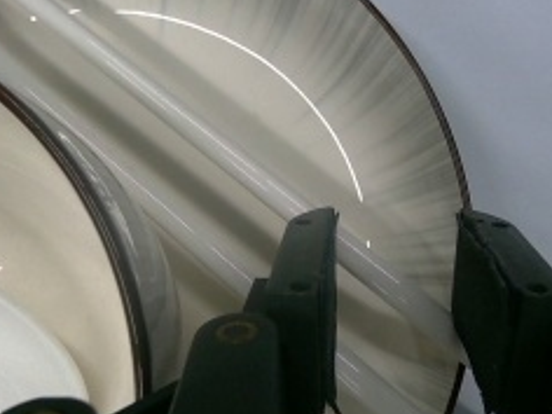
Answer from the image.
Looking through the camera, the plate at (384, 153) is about 5 in away.
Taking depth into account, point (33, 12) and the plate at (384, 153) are 4 in apart.
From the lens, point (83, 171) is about 3 in away.
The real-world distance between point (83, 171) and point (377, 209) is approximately 3 in.
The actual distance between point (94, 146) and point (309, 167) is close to 2 in.
